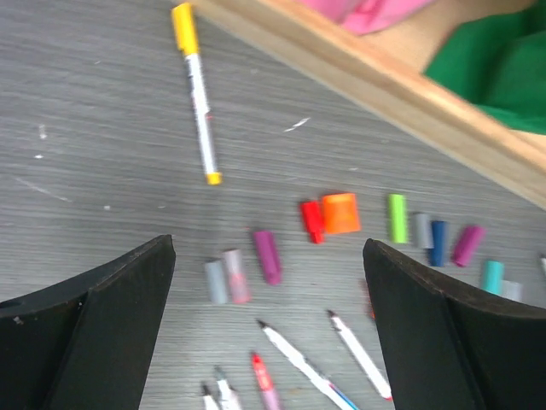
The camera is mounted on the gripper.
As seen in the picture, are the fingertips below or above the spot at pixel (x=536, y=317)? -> Above
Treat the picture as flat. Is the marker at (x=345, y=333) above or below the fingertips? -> Below
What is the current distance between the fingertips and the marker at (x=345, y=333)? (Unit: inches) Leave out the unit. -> 6.0
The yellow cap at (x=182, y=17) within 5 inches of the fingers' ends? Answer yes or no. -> No
